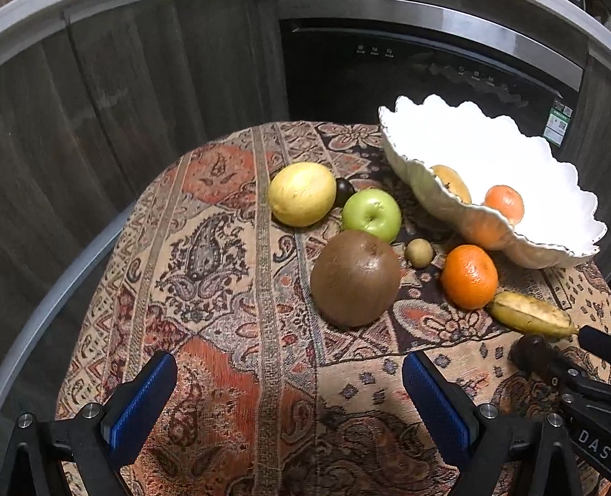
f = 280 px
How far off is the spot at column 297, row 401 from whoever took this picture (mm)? 145
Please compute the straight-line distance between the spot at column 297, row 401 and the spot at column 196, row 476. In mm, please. 81
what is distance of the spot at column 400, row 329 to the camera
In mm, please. 176
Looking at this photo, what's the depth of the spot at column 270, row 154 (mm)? 337
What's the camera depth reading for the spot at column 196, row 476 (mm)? 110
